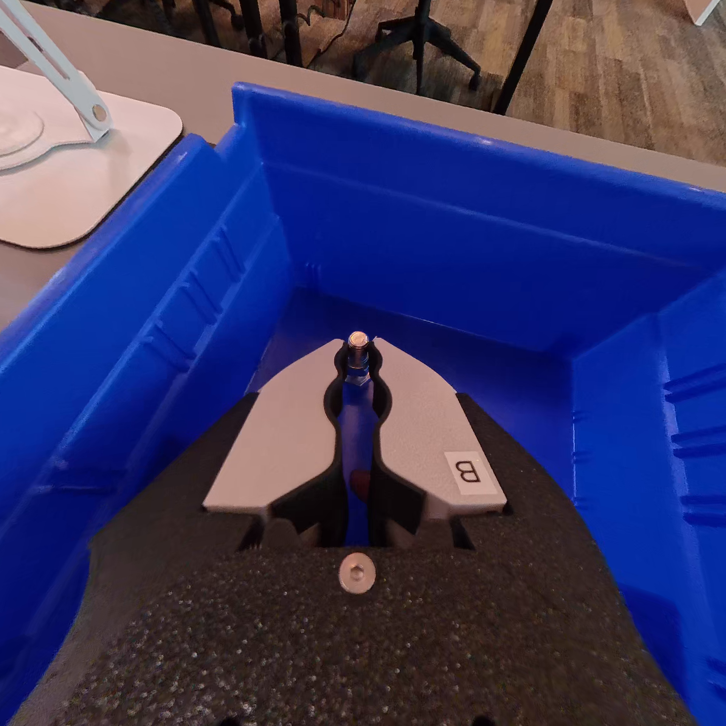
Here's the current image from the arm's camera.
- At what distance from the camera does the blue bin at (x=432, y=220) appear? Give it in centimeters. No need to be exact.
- 14 cm
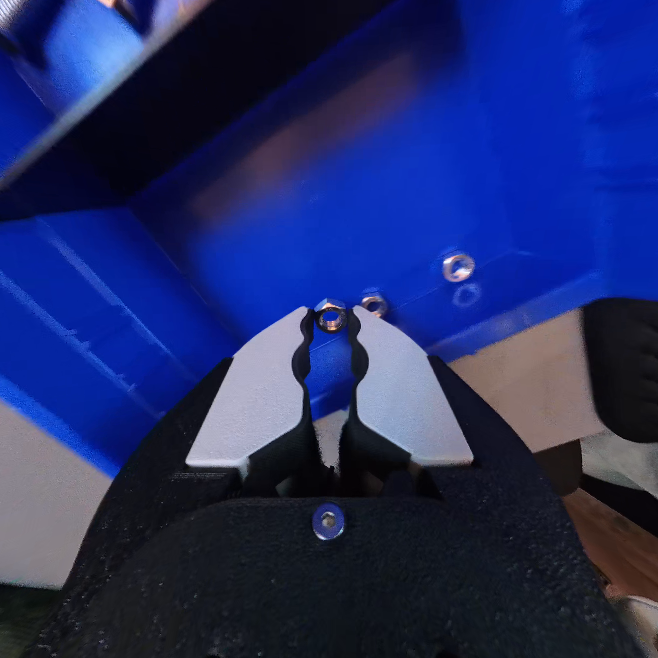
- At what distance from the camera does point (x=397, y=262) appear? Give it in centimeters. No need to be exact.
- 17 cm
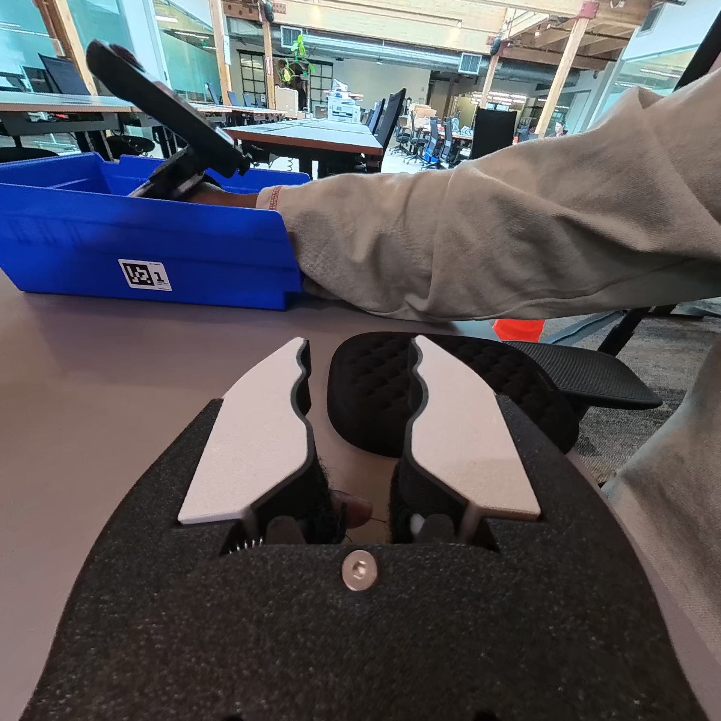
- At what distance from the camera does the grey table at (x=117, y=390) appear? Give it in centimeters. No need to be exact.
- 22 cm
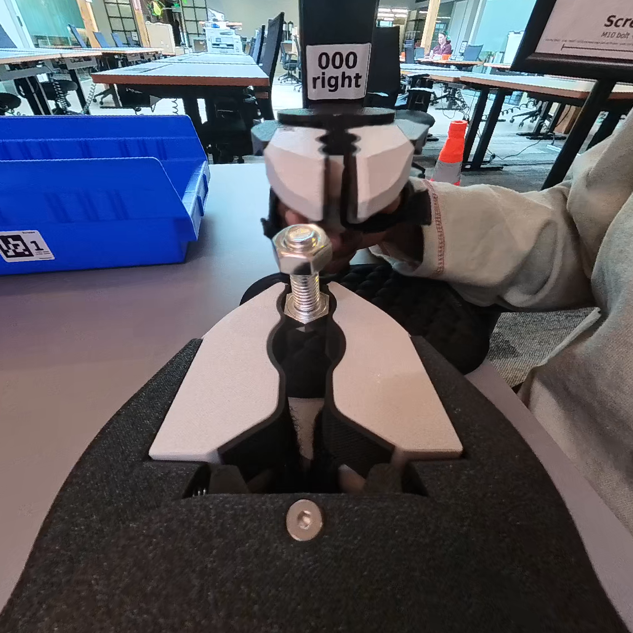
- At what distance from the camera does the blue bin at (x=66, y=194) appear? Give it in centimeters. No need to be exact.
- 24 cm
